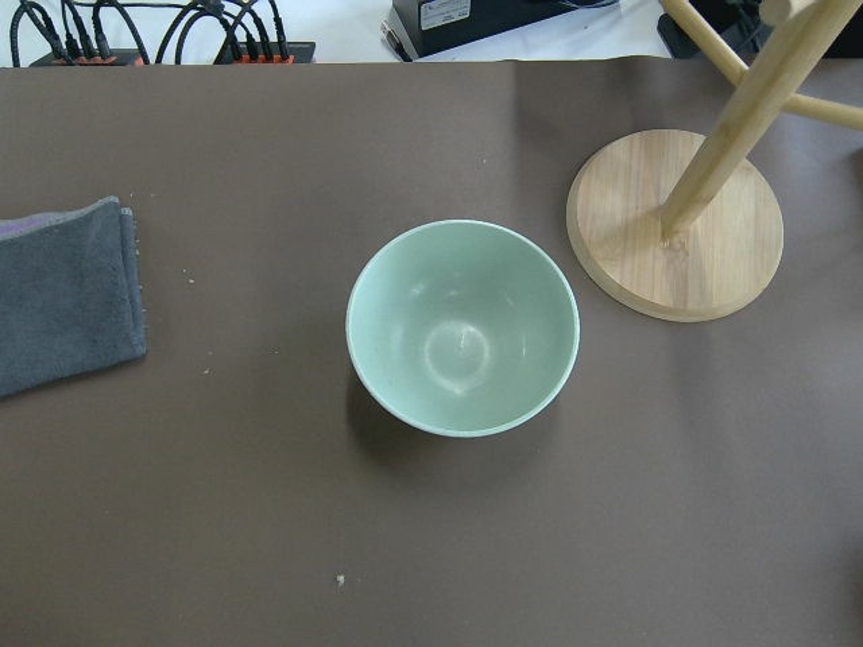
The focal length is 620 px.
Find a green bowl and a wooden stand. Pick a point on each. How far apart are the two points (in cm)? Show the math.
Green bowl: at (463, 324), depth ≈ 40.5 cm
Wooden stand: at (676, 221), depth ≈ 41.8 cm
Gap in the image plane ≈ 15.9 cm
Depth gap = 41.8 − 40.5 = 1.3 cm
Straight-line distance = √(gap in the image plane² + depth gap²) = √(15.9² + 1.3²) = 16.0 cm
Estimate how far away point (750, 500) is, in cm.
37.7
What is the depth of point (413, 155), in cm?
46.8
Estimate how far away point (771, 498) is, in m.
0.378
